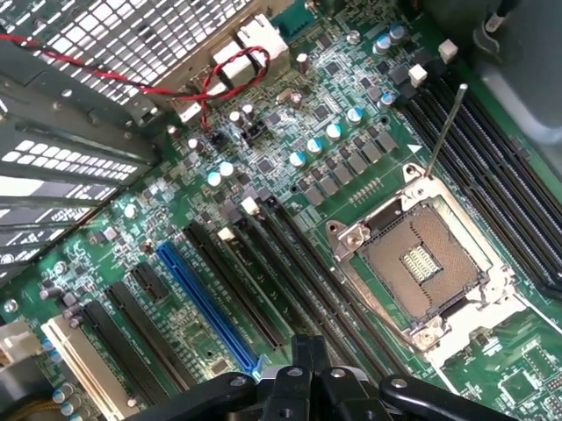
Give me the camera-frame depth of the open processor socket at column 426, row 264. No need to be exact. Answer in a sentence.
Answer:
The distance from the camera to the open processor socket at column 426, row 264 is 8 in.
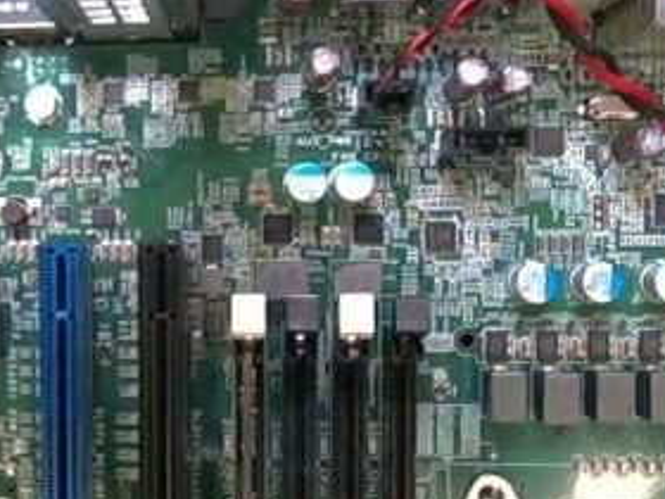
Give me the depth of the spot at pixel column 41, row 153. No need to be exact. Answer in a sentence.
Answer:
The distance from the camera to the spot at pixel column 41, row 153 is 8 in.
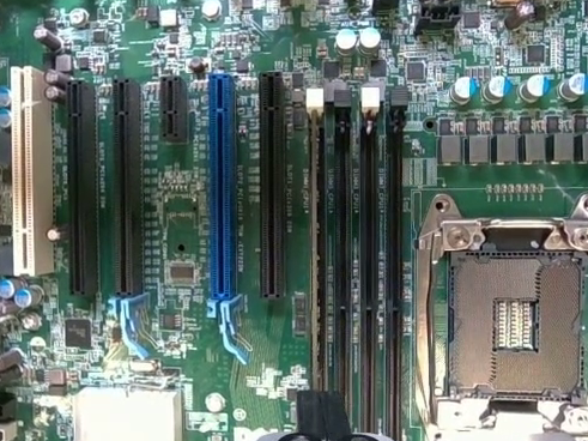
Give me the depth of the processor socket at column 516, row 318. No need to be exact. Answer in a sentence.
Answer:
The distance from the camera to the processor socket at column 516, row 318 is 7 in.
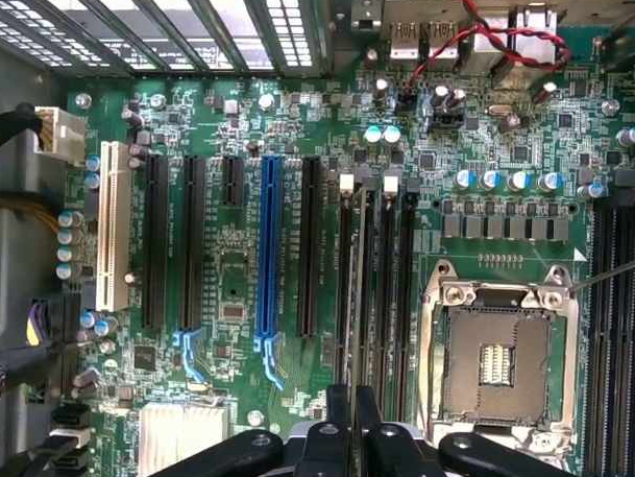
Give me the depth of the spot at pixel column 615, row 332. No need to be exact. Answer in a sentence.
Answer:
The distance from the camera to the spot at pixel column 615, row 332 is 8 in.
